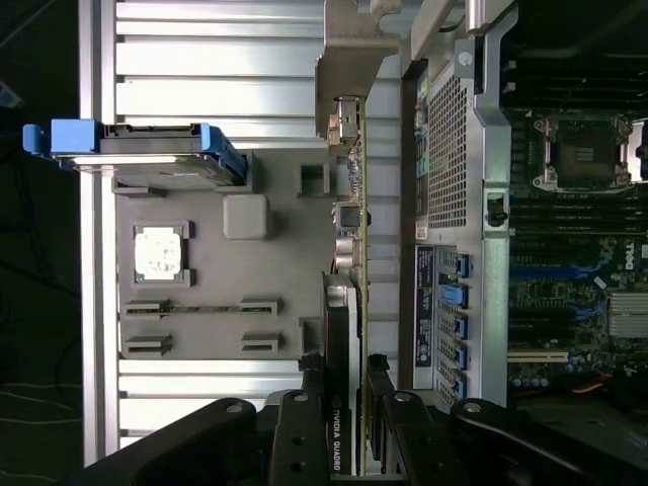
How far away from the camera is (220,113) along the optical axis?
1.305 ft

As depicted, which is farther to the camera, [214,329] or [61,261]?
[61,261]

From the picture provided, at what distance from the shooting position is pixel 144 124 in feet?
1.307

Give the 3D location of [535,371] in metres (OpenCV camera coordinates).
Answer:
(0.210, 0.122, 0.391)

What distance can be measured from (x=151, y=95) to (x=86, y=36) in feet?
0.285

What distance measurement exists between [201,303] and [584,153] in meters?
0.404

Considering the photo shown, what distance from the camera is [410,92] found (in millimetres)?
383

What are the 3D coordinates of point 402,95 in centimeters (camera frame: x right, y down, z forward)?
(7.7, -14.8, 38.5)

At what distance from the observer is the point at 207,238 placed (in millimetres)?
396

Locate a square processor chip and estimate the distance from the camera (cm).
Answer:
[160,251], 38.0 cm

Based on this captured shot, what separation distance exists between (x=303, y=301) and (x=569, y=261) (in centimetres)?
26.6

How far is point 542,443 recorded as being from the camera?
85 mm

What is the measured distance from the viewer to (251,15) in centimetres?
39.4

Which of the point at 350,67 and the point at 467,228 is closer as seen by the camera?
the point at 350,67

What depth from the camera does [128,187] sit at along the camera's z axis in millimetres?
355

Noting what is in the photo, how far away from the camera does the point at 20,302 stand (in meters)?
1.190

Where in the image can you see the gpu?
(349, 253)

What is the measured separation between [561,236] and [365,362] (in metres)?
0.334

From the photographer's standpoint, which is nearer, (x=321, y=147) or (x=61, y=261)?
(x=321, y=147)
